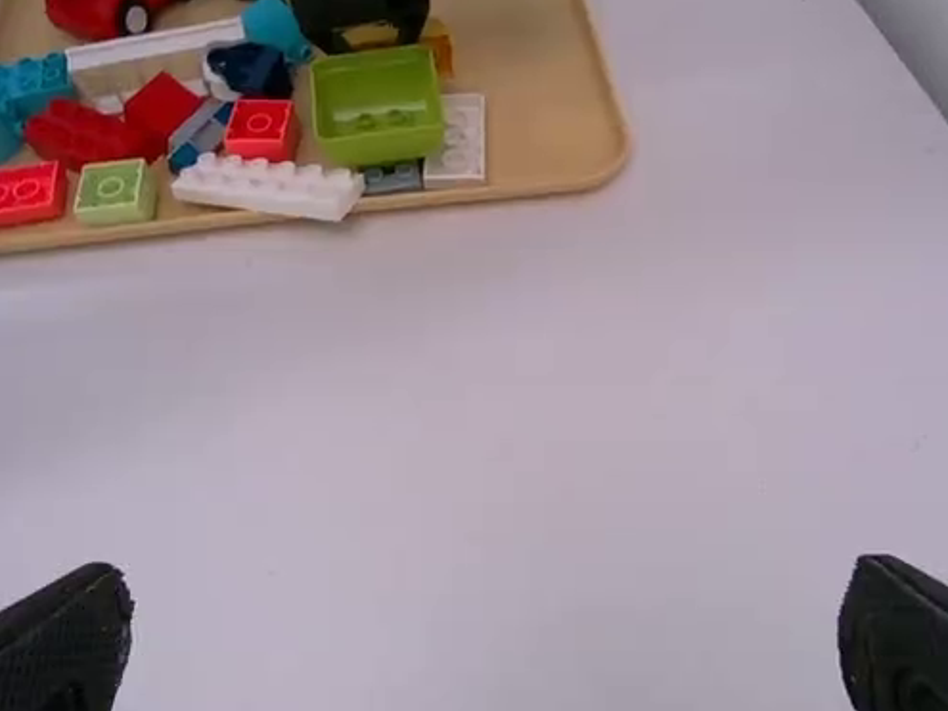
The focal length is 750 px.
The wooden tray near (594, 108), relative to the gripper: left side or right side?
right
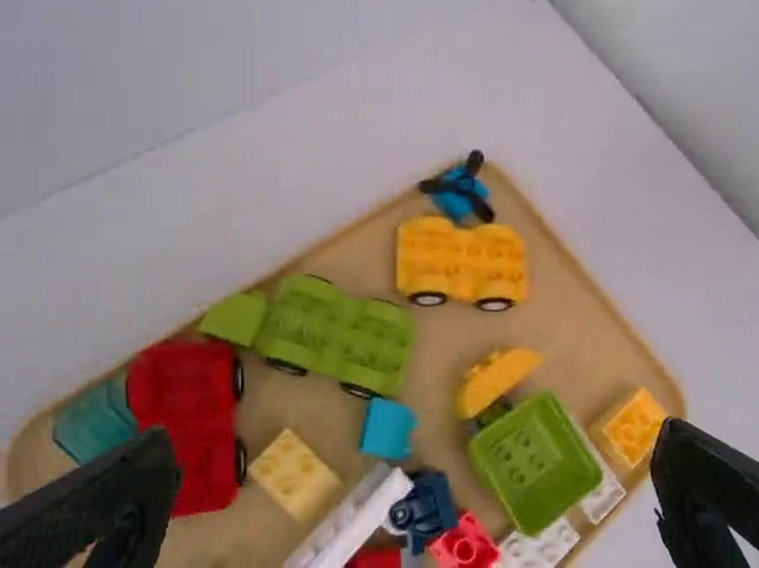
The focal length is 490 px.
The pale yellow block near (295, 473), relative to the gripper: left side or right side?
left
